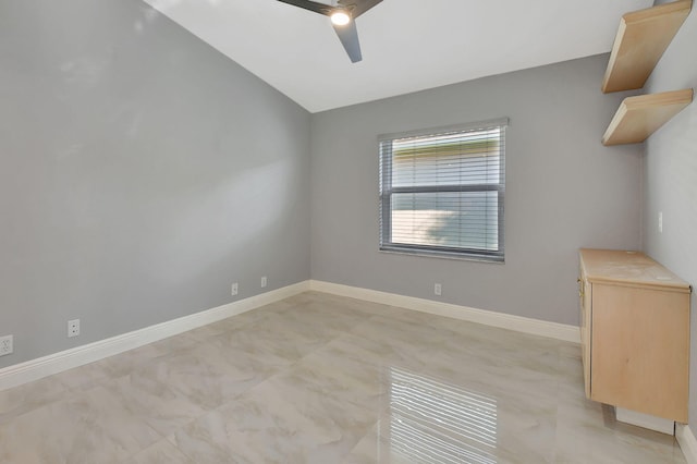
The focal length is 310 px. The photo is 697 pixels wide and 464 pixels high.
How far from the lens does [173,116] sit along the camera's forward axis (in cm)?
289

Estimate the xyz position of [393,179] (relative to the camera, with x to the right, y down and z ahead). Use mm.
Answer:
(547, -640, 3807)

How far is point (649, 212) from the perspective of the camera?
7.43ft

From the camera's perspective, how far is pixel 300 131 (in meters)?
4.22

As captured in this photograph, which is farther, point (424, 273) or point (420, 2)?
point (424, 273)

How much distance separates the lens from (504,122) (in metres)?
3.00

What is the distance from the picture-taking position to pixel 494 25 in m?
2.42

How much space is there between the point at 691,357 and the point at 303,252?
144 inches

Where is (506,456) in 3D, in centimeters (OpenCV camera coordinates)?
(75, 106, 149)

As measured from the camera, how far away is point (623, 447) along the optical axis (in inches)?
61.1

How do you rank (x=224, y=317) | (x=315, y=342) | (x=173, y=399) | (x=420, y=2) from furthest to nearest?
1. (x=224, y=317)
2. (x=315, y=342)
3. (x=420, y=2)
4. (x=173, y=399)

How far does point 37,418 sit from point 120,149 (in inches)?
74.3

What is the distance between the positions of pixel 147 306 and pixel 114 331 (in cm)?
29

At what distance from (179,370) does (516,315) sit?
9.65ft

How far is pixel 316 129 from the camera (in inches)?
171

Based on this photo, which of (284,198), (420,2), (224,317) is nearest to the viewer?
(420,2)

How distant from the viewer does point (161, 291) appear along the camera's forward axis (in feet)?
9.36

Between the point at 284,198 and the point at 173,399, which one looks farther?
the point at 284,198

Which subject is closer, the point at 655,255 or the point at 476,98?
the point at 655,255

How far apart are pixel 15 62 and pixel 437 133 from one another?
3.39 meters

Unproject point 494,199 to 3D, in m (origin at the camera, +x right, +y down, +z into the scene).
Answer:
(1.47, -0.32, 3.15)

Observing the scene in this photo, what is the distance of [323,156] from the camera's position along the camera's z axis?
14.0 feet

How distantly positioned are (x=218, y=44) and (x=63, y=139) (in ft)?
5.41
